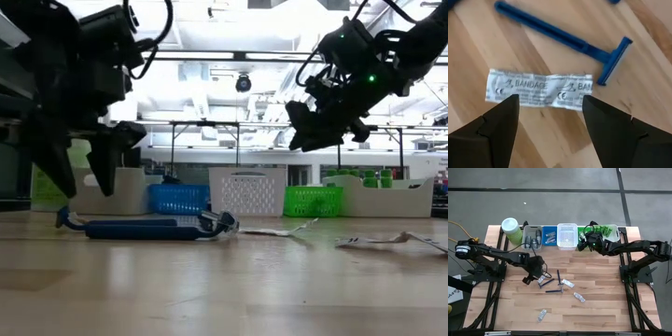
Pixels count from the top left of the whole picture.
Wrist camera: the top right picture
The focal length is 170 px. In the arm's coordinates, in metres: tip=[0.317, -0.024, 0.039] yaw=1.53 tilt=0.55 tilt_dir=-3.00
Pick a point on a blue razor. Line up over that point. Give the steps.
Blue razor: pixel (567, 41)
Going straight down, the gripper lands at: (552, 106)
Gap right in the picture: about 0.013 m
Gap up in the picture: about 0.053 m
Picture right, in the arm's axes = (cos(yaw), sin(yaw)) = (cos(1.53), sin(1.53)) = (0.041, 0.999)
Picture up, in the arm's axes = (-sin(yaw), cos(yaw)) = (-0.999, 0.041)
Move = gap right * picture right + gap up * picture up = 0.013 * (0.041, 0.999) + 0.053 * (-0.999, 0.041) = (-0.052, 0.015) m
Goal = tip + move = (0.317, -0.024) + (-0.052, 0.015) = (0.265, -0.009) m
Length of the move = sqrt((-0.052)^2 + 0.015^2) = 0.054 m
Lined up already (within 0.02 m)? 0.054 >= 0.02, so no
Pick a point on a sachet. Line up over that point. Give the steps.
Sachet: pixel (540, 89)
Going straight down, the gripper lands at: (552, 106)
Gap right in the picture: about -0.010 m
Gap up in the picture: about 0.014 m
Picture right, in the arm's axes = (cos(yaw), sin(yaw)) = (cos(1.53), sin(1.53)) = (0.041, 0.999)
Picture up, in the arm's axes = (-sin(yaw), cos(yaw)) = (-0.999, 0.041)
Move = gap right * picture right + gap up * picture up = -0.010 * (0.041, 0.999) + 0.014 * (-0.999, 0.041) = (-0.014, -0.009) m
Goal = tip + move = (0.317, -0.024) + (-0.014, -0.009) = (0.303, -0.033) m
Length of the move = sqrt((-0.014)^2 + (-0.009)^2) = 0.017 m
Lined up already (within 0.02 m)? 0.017 < 0.02, so yes
